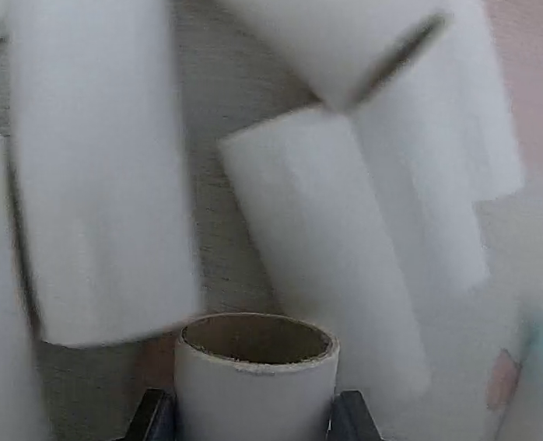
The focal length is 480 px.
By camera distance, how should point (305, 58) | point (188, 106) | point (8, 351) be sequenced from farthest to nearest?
point (188, 106) → point (305, 58) → point (8, 351)

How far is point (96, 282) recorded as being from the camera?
104 mm

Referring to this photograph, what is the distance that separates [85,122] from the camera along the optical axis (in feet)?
0.343

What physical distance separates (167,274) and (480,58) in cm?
14.3

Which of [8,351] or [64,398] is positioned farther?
[64,398]

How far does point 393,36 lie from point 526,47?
0.180 metres

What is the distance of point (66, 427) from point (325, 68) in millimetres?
128

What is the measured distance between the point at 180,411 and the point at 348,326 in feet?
0.204

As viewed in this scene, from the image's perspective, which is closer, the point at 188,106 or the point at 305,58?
the point at 305,58

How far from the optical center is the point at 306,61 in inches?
4.70

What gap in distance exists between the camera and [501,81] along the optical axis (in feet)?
0.589

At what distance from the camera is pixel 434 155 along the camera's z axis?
0.515 ft

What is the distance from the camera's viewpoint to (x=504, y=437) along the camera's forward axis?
233 mm

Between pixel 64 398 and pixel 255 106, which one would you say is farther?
pixel 255 106

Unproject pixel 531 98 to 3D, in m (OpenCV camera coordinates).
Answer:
(0.154, -0.077, 0.251)

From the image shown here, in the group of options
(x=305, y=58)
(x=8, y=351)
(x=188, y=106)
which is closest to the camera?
(x=8, y=351)

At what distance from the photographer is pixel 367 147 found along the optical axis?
0.156m

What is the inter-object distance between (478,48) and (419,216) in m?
0.073

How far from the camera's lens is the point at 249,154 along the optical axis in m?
0.137

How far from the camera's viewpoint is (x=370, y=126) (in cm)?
15.2

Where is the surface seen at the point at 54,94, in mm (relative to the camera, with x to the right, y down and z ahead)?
(-50, -30, 100)

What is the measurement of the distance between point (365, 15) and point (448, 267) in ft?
0.332

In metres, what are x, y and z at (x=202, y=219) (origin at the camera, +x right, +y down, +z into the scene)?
(-0.022, 0.000, 0.156)
